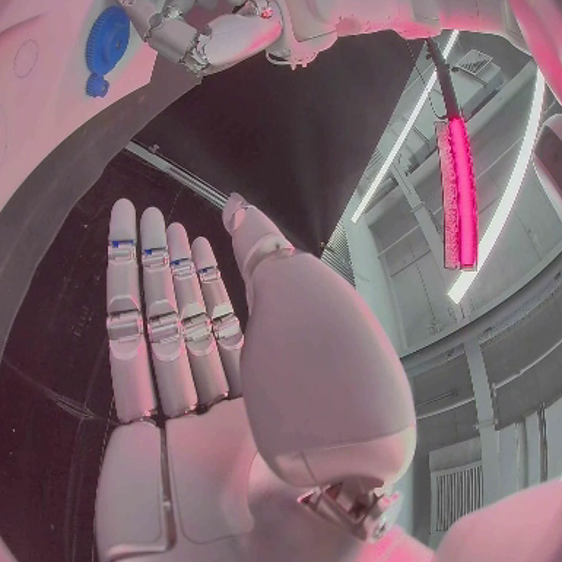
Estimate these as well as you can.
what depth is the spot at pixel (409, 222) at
It's roughly 243.9 centimeters from the lens.
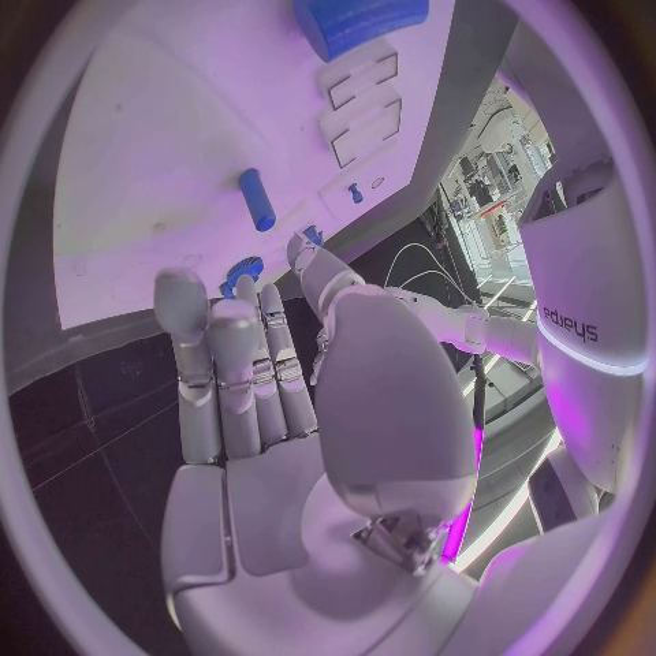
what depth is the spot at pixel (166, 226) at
It's roughly 11.1 centimeters from the lens.
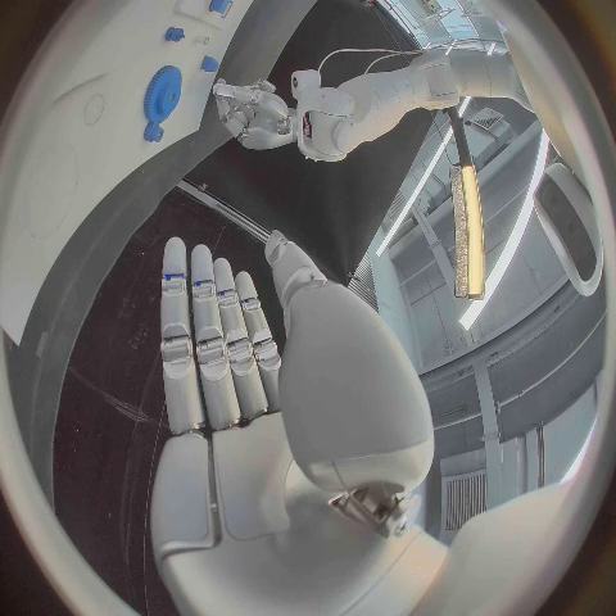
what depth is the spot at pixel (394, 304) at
It's roughly 221.4 centimeters from the lens.
